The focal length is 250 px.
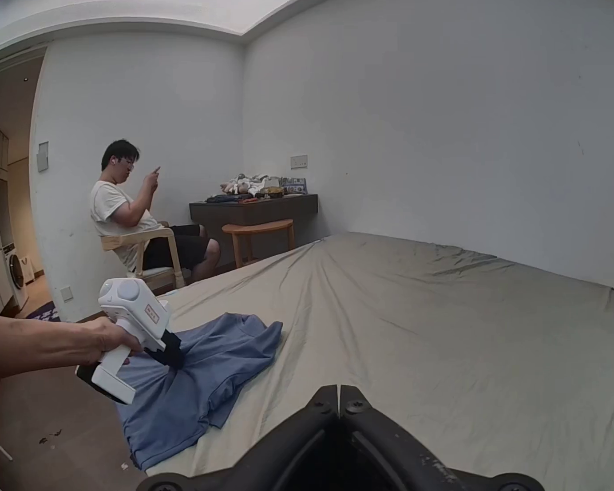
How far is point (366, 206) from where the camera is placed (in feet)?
5.159

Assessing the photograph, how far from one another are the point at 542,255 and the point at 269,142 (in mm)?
2117

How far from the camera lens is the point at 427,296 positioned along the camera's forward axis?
73.8cm

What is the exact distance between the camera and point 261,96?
2041 mm

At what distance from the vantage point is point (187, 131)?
1.938 meters

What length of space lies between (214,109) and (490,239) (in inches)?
94.03

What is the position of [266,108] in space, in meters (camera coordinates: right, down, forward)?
(-0.382, -1.201, 2.022)

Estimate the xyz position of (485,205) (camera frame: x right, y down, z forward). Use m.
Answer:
(0.893, -0.235, 1.061)

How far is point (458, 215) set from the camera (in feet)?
3.856

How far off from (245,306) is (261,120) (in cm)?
188.2

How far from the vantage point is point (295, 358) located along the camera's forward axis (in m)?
0.506

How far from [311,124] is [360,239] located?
94.6cm

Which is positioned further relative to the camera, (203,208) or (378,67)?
(203,208)

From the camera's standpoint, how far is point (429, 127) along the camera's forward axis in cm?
117.9

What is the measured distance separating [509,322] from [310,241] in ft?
5.159

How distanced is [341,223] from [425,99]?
3.206 ft

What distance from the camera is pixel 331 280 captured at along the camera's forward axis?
90.8 centimetres

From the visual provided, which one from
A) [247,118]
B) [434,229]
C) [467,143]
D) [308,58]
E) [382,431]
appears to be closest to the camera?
[382,431]

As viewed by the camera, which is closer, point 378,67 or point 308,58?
point 378,67

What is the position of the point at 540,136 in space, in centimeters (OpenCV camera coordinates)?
(106.7, -58.1, 78.0)

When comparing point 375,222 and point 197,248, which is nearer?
point 197,248

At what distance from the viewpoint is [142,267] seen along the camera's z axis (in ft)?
4.259

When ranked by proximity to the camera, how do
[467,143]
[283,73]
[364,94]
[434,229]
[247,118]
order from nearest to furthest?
1. [467,143]
2. [434,229]
3. [364,94]
4. [283,73]
5. [247,118]
